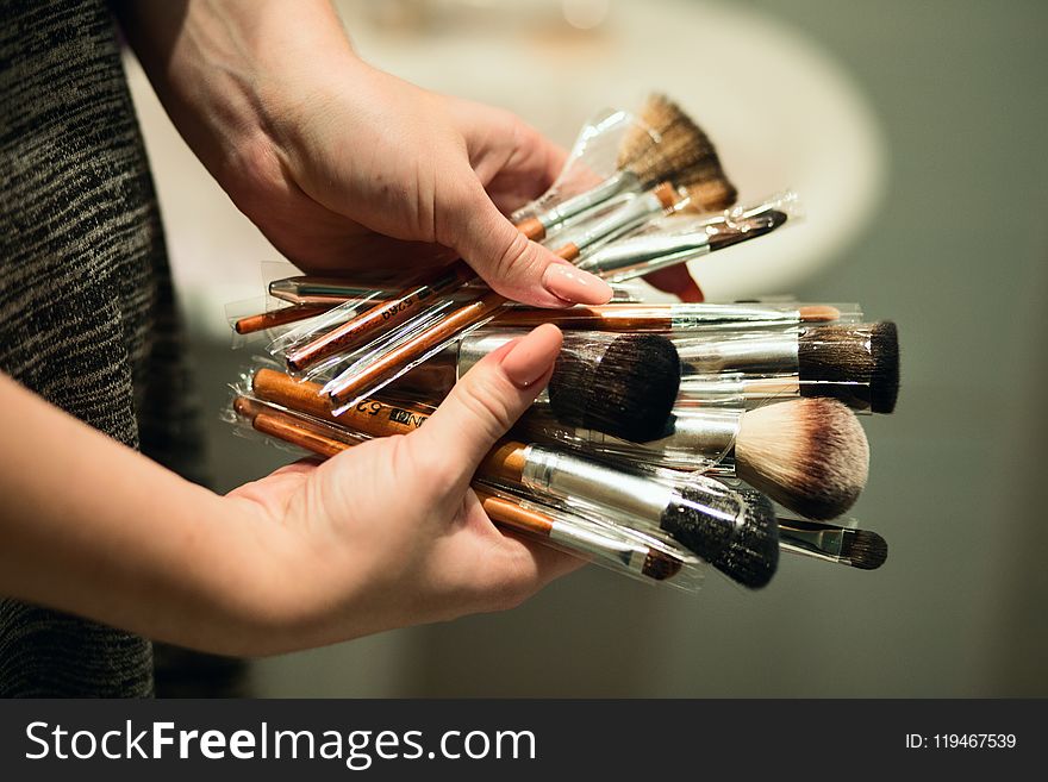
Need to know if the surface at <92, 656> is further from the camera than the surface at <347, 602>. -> Yes.
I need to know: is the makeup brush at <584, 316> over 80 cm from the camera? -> No.
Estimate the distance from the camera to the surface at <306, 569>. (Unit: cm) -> It's 33.6 cm away.
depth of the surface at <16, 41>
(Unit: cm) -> The surface at <16, 41> sits about 35.2 cm away.
